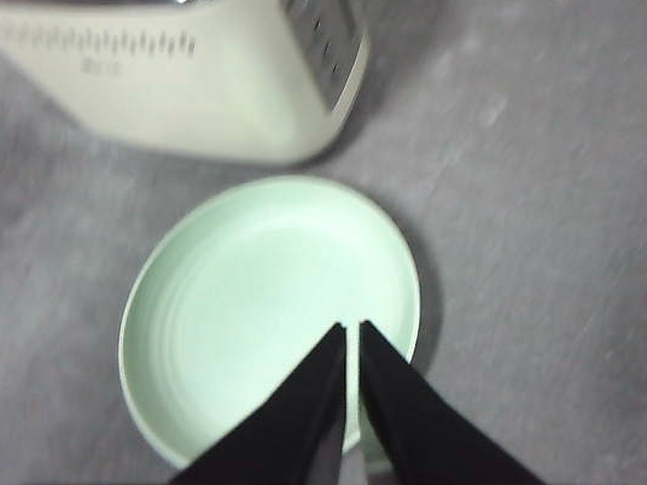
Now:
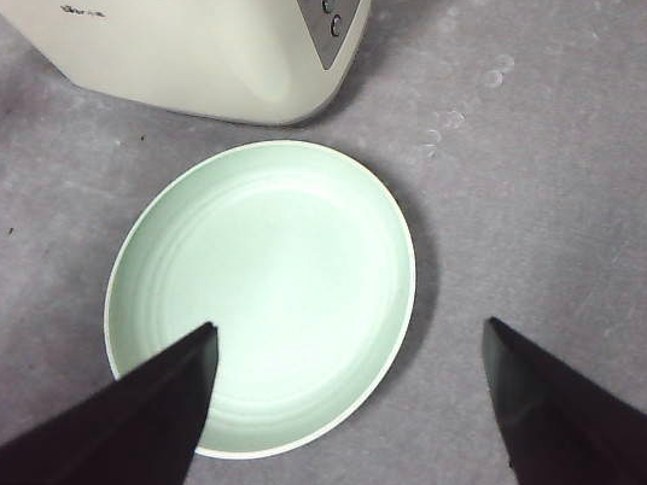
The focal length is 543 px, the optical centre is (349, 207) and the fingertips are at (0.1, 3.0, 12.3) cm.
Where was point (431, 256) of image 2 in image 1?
[435, 285]
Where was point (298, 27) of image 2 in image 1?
[301, 76]
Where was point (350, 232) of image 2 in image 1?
[356, 263]
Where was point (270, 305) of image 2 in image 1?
[279, 336]
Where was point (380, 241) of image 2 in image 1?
[385, 272]
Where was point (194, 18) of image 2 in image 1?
[205, 72]
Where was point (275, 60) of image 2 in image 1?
[281, 107]
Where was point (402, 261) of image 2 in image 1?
[407, 290]
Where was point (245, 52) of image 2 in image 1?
[252, 100]
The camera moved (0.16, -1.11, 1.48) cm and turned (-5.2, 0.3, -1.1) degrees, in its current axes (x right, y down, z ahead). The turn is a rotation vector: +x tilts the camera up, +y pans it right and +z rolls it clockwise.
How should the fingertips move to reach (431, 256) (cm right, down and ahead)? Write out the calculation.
In image 1: (435, 285)
Lens distortion: small
Without the rotation = (435, 285) rotated by (5.2, -0.3, 1.1) degrees = (430, 237)
Disparity in y = 237 − 256 = -19 px
Pixels from centre = 237 − 207 = 30 px
Depth = (focal length × move down − pixels from centre × move ahead) / disparity = (543 × (-1.11) − 30 × 1.48) / (-19) = (-602.73 − 44.4) / (-19) = -647.13 / (-19) = 34.1 cm
Right of the camera = (x − centre x) × depth / focal length = (431 − 349) × 34.1 / 543 = 5.1 cm
Down from the camera = (y − centre y) × depth / focal length = (256 − 207) × 34.1 / 543 = 3.1 cm
From the fingertips = (right, down, depth) − fingertips = (5.1, 3.1, 34.1) − (0.1, 3.0, 12.3) = (5.0, 0.1, 21.8) cm
If I closed now, would that point be between the fingertips? no
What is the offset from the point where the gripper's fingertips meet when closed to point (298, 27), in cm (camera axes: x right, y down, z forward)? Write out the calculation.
In image 1: (301, 76)
Lens distortion: small, but there's too little parallax to triangulate reliably
Depth by eye ≈ 32.4 cm
Right of the camera = (x − centre x) × depth / focal length = (298 − 349) × 32.4 / 543 = -3.0 cm
Down from the camera = (y − centre y) × depth / focal length = (27 − 207) × 32.4 / 543 = -10.7 cm
From the fingertips = (right, down, depth) − fingertips = (-3.0, -10.7, 32.4) − (0.1, 3.0, 12.3) = (-3.1, -13.7, 20.1) cm
If I closed now, would that point be between the fingertips? no
